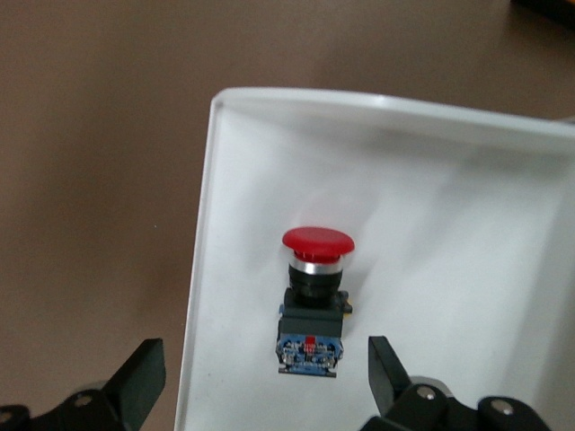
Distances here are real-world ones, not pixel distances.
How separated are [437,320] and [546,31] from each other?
0.289 m

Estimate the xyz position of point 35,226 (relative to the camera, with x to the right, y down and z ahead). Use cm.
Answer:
(-27.1, 1.0, 36.7)

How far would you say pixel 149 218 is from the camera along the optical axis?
1.186 feet

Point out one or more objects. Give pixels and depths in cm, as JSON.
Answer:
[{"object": "red button", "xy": [314, 301], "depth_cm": 21.7}]

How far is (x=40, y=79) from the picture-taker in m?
0.339

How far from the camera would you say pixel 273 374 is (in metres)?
0.250

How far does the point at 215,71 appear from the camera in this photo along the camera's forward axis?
334 mm

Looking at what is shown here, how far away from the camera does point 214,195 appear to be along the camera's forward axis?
22.2 centimetres

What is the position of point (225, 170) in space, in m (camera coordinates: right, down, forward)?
(-0.040, -0.029, 0.217)

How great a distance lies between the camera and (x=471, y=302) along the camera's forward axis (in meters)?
0.227

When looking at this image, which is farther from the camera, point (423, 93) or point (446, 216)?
point (423, 93)

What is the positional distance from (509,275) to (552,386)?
0.411 ft

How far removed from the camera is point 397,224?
0.218m

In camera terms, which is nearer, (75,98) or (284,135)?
(284,135)

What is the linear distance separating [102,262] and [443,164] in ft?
1.136

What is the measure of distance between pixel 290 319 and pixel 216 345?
2.59 inches

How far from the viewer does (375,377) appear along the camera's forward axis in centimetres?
13.7
